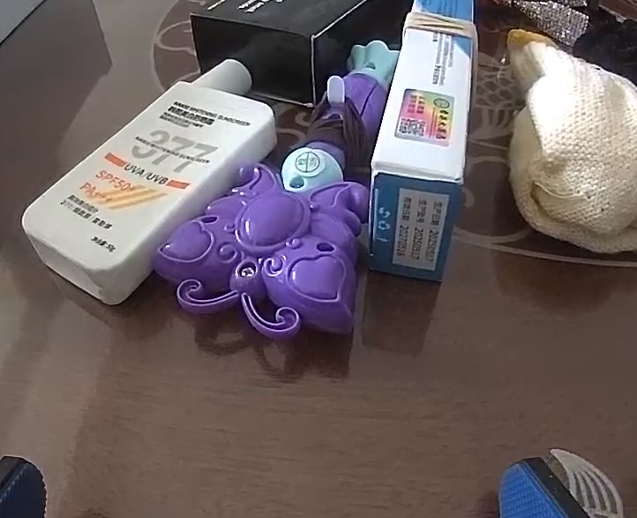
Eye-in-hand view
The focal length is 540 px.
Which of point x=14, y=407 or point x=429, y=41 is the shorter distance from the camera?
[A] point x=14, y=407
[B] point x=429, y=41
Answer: [A]
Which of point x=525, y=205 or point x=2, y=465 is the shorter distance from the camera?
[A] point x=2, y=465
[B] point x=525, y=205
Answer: [A]
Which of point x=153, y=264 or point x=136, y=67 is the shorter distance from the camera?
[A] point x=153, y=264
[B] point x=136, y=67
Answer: [A]
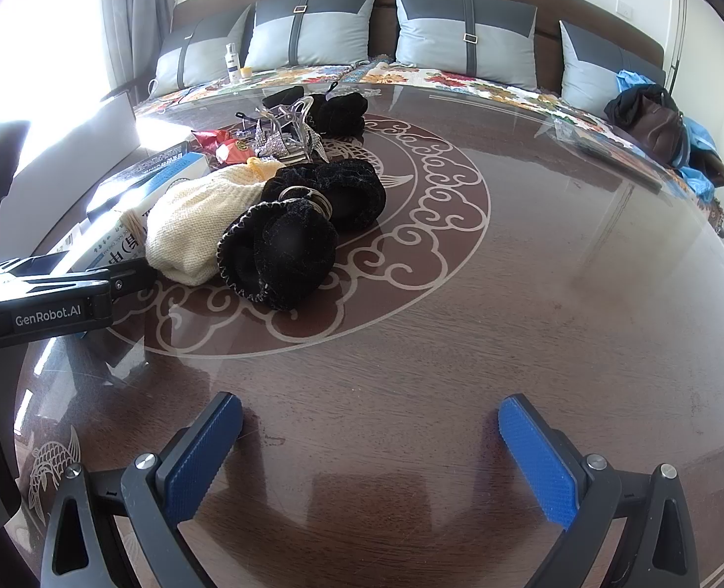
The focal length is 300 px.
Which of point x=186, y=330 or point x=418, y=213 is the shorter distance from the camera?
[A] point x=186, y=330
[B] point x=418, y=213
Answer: [A]
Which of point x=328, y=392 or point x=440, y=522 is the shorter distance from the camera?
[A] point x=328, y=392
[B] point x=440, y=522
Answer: [B]
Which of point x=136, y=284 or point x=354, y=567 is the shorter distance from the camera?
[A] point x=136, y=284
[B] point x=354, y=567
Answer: [B]
